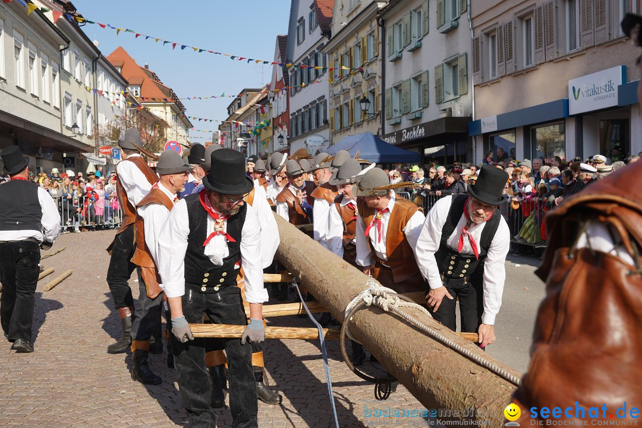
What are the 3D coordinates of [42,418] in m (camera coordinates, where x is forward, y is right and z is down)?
(4.60, -1.96, 1.44)

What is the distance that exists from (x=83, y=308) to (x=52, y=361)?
269 centimetres

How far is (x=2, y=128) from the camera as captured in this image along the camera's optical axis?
23359 mm

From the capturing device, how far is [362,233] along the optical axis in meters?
5.83

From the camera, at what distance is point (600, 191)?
1.30 metres

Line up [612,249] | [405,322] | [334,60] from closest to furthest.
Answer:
[612,249] < [405,322] < [334,60]

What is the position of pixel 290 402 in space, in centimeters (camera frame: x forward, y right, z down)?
(504, -24, 145)

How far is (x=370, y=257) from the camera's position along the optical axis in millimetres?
5816

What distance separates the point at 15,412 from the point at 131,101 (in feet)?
160

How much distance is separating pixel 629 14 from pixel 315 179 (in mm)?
9240

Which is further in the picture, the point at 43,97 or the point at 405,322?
the point at 43,97

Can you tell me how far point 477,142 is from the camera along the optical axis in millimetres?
20594

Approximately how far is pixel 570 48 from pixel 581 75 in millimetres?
1005

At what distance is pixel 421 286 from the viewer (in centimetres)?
548

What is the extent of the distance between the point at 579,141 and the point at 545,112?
1.46 meters

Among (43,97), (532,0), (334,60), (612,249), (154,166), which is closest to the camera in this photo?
(612,249)

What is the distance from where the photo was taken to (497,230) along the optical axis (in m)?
4.79

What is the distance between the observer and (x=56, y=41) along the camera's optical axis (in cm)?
3097

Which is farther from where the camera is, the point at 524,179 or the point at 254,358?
the point at 524,179

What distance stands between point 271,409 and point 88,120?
37.9 m

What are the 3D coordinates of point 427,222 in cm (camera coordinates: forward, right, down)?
(490, 80, 6)

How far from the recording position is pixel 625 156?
1420cm

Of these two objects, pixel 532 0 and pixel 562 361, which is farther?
pixel 532 0
